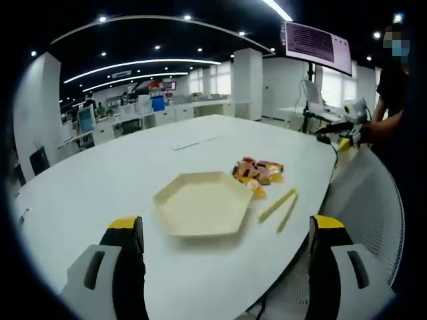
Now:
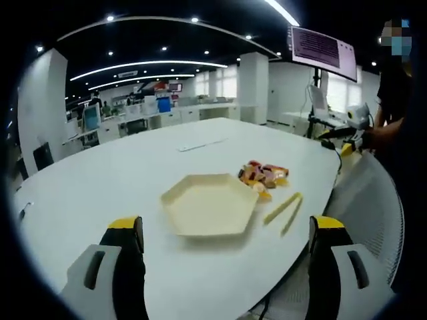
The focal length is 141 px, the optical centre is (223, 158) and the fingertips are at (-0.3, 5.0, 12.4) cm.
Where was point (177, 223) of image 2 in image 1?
[171, 223]
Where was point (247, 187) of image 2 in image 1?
[241, 184]
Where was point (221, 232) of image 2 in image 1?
[216, 231]
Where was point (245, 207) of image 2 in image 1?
[239, 205]
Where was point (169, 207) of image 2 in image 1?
[162, 207]
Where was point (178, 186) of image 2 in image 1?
[171, 185]
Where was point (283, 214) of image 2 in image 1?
[278, 211]
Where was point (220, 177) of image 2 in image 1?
[213, 175]
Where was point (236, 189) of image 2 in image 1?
[230, 187]
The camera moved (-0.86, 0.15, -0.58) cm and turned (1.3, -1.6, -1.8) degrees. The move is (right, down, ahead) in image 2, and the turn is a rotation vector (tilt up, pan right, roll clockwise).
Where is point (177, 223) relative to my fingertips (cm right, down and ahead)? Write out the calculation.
In image 1: (171, 223)
Lens distortion: too large to triangulate
Depth by eye ≈ 24.5 cm
Right of the camera ≈ -9.1 cm
Down from the camera ≈ 12.8 cm
Offset = (right, down, depth) - fingertips = (-9.1, 12.8, 24.5) - (-0.3, 5.0, 12.4) = (-8.8, 7.8, 12.1) cm
Between the fingers? no
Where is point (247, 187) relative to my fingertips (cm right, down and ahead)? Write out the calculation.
In image 1: (241, 184)
Lens distortion: small
Without the rotation = (241, 184) rotated by (-1.3, 1.6, 1.8) degrees = (244, 188)
Shift in x = 244 - 247 = -3 px, too small to triangulate
Depth by eye ≈ 33.3 cm
Right of the camera ≈ 5.9 cm
Down from the camera ≈ 6.9 cm
Offset = (right, down, depth) - fingertips = (5.9, 6.9, 33.3) - (-0.3, 5.0, 12.4) = (6.2, 1.9, 20.9) cm
Between the fingers? no
